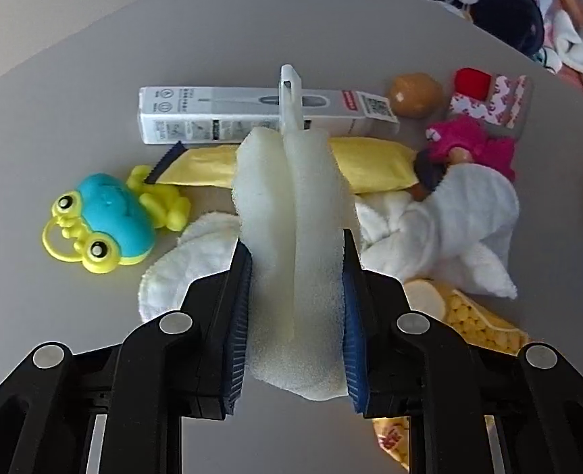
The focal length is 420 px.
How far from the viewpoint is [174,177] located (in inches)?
8.52

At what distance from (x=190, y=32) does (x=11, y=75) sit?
157 mm

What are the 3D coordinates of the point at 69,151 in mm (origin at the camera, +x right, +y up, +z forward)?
(-143, 49, 237)

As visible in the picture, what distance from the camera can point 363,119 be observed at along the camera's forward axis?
25.3 cm

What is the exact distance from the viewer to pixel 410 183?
7.69 inches

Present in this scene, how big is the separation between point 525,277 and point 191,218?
21.1 centimetres

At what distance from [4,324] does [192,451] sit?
11.5 centimetres

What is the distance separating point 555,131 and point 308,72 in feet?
0.778

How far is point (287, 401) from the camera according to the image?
0.191m

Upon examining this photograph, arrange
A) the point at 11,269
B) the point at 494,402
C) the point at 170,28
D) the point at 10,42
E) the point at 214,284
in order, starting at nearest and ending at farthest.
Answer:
the point at 494,402, the point at 214,284, the point at 11,269, the point at 10,42, the point at 170,28

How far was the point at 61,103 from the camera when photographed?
0.254 meters

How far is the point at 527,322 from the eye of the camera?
0.226m

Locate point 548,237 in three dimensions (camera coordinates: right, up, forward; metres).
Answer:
(0.184, -0.008, 0.261)

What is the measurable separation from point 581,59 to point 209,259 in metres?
1.083

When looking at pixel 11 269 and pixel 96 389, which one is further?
pixel 11 269

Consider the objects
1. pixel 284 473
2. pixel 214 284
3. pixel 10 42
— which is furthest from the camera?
pixel 10 42

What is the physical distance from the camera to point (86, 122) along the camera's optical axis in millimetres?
250

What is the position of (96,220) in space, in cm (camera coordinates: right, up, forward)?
(-9.5, 0.5, 19.0)

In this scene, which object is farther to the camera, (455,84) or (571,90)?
(571,90)

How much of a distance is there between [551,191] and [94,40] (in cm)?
39.3

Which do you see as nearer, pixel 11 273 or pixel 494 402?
pixel 494 402

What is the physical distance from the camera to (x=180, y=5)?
32.9cm

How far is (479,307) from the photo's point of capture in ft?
0.687
